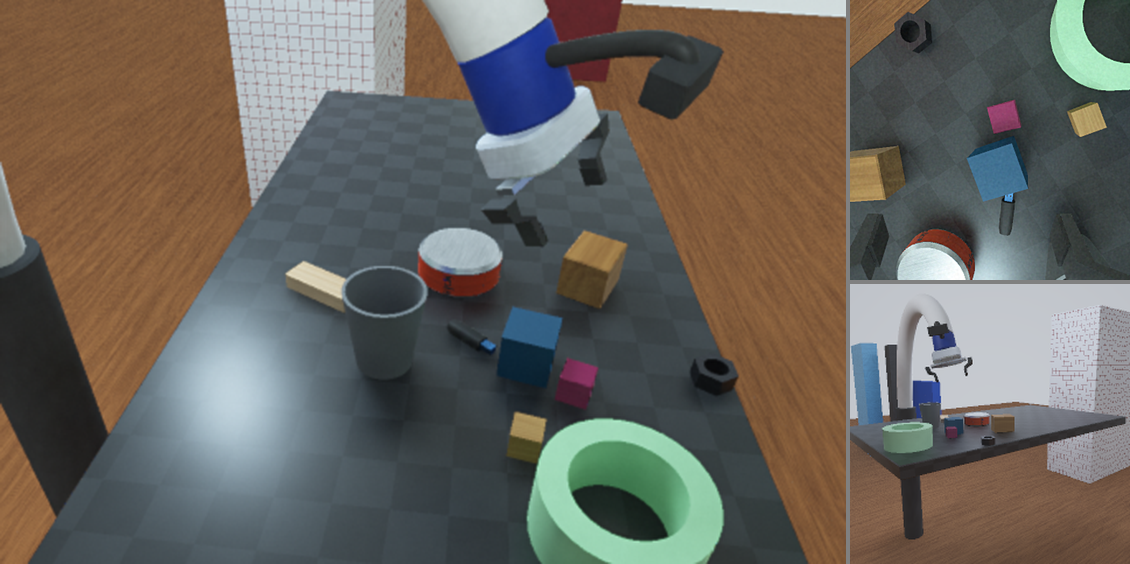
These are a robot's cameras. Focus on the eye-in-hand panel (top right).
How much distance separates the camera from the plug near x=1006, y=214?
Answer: Roughly 26.8 cm
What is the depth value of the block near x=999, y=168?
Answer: Roughly 22.9 cm
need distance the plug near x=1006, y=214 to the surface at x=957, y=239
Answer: Roughly 6.6 cm
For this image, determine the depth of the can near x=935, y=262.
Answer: Roughly 26.5 cm
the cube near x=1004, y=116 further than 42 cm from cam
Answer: No
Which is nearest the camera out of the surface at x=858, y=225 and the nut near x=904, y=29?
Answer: The nut near x=904, y=29
